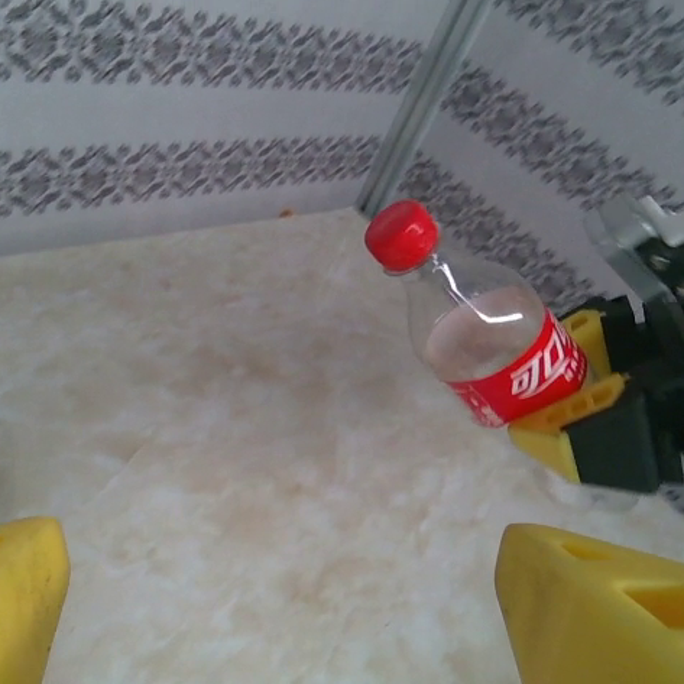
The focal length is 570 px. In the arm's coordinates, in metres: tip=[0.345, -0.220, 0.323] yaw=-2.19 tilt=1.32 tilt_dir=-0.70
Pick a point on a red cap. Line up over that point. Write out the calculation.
Red cap: at (401, 236)
Going straight down, the gripper lands: below the image
Offset right in the image ≈ 0.061 m
Offset up in the image ≈ 0.168 m
Image right, in the arm's axes = (cos(yaw), sin(yaw)) = (cos(-2.19), sin(-2.19)) = (-0.580, -0.814)
Image up, in the arm's axes = (-sin(yaw), cos(yaw)) = (0.814, -0.580)
Move = offset right × image right + offset up × image up = 0.061 × (-0.580, -0.814) + 0.168 × (0.814, -0.580) = (0.101, -0.147) m
Goal = tip + move = (0.345, -0.220) + (0.101, -0.147) = (0.446, -0.367) m
Distance to move = √(0.101² + (-0.147)²) = 0.178 m
Lined up before moving (within 0.02 m)? 0.178 ≥ 0.02, so no
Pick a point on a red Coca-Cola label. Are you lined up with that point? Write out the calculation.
Red Coca-Cola label: at (550, 372)
Going straight down, the gripper lands: below the image
Offset right in the image ≈ 0.153 m
Offset up in the image ≈ 0.147 m
Image right, in the arm's axes = (cos(yaw), sin(yaw)) = (cos(-2.19), sin(-2.19)) = (-0.580, -0.814)
Image up, in the arm's axes = (-sin(yaw), cos(yaw)) = (0.814, -0.580)
Move = offset right × image right + offset up × image up = 0.153 × (-0.580, -0.814) + 0.147 × (0.814, -0.580) = (0.031, -0.210) m
Goal = tip + move = (0.345, -0.220) + (0.031, -0.210) = (0.376, -0.430) m
Distance to move = √(0.031² + (-0.210)²) = 0.212 m
Lined up (within 0.02 m)? 0.212 ≥ 0.02, so no
